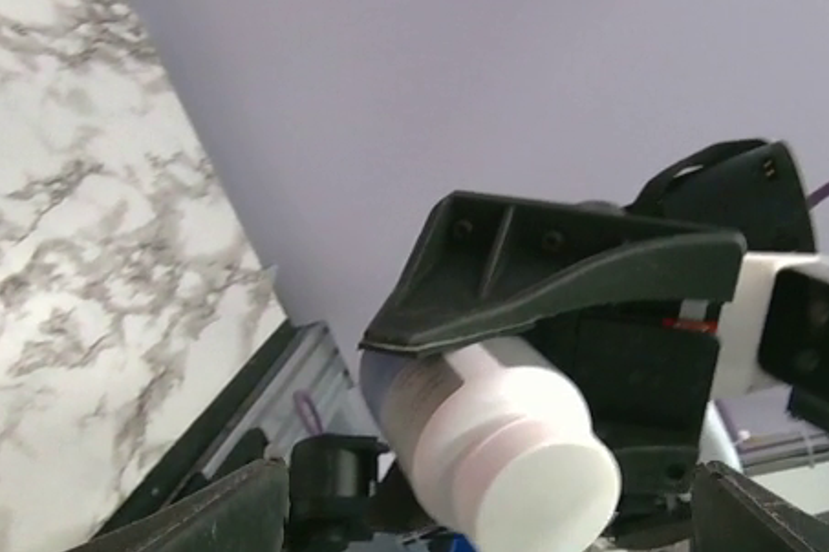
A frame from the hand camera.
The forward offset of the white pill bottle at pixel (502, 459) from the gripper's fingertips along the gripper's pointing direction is 0.3 in.
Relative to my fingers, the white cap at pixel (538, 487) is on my right.
